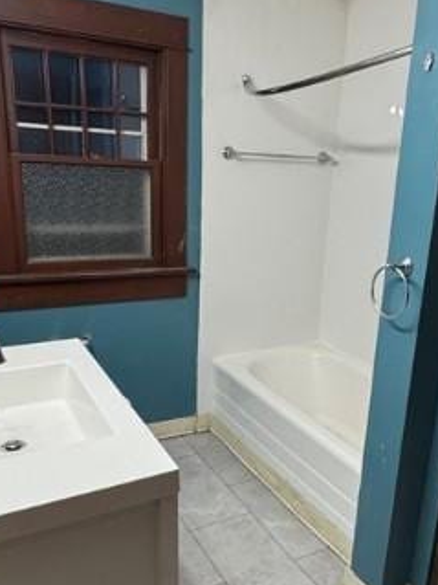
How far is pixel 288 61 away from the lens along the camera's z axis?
2.81 m

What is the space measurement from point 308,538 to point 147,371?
3.87 feet

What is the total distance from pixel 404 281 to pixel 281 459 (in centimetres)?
124

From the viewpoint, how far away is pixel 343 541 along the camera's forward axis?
6.71ft

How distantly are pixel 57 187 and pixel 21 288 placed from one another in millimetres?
475

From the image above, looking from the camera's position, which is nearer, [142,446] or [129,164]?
[142,446]

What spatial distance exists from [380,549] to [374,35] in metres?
2.38

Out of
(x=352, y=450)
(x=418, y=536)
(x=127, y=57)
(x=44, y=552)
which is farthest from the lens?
(x=127, y=57)

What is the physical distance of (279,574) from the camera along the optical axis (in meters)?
1.96

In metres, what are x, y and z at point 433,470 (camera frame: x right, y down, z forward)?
(0.70, 0.58, 1.64)

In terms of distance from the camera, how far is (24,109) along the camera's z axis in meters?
2.43

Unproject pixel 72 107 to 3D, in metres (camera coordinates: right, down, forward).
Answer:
(-0.61, -0.77, 2.49)

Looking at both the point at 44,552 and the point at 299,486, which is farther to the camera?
the point at 299,486

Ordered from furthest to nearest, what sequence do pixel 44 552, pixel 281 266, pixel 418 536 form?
pixel 281 266, pixel 418 536, pixel 44 552

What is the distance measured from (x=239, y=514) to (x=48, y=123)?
1.88m

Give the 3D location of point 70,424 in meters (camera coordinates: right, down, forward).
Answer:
(-0.42, 0.39, 1.59)

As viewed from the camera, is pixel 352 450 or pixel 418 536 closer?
pixel 418 536

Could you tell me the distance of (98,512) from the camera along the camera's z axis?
1.06 m

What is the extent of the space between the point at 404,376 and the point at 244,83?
5.76 feet

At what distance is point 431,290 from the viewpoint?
1.52 m

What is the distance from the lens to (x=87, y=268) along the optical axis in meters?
2.61

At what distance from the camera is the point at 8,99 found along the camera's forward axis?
236 cm

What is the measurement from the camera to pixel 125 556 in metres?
1.13
